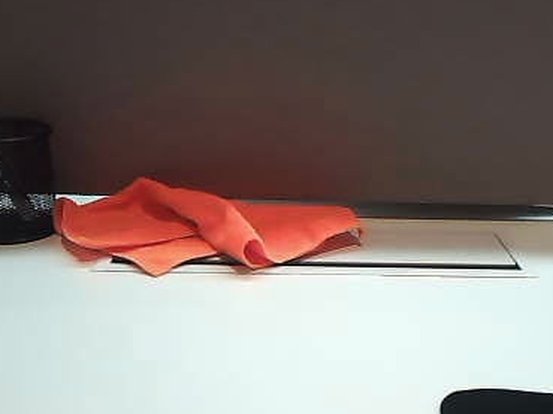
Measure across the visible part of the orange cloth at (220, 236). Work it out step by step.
True size ≈ 26.4 cm
Endpoints: (54, 213), (326, 252)
Size in the image = √((326 - 54)² + (252 - 213)²) = 275 px
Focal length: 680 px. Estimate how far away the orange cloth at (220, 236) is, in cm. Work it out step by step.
Distance = focal length × true size / size in the image = 680 × 26.4 / 275 = 65.3 cm
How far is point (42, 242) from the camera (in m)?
0.65
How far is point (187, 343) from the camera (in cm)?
48.4
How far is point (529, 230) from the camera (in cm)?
72.7
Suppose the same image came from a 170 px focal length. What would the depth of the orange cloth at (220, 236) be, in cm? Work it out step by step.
Distance = focal length × true size / size in the image = 170 × 26.4 / 275 = 16.3 cm
